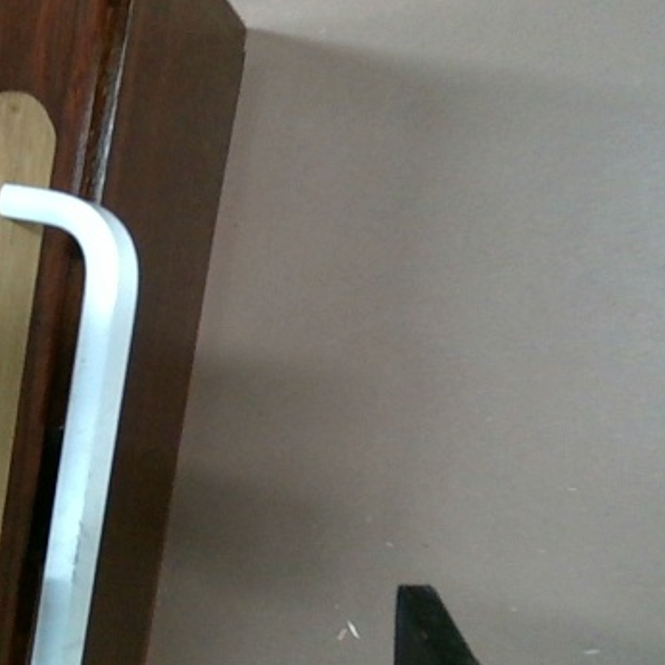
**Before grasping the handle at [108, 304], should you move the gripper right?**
no

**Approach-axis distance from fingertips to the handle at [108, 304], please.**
about 0.009 meters

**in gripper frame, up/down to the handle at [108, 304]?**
up: 0.070 meters

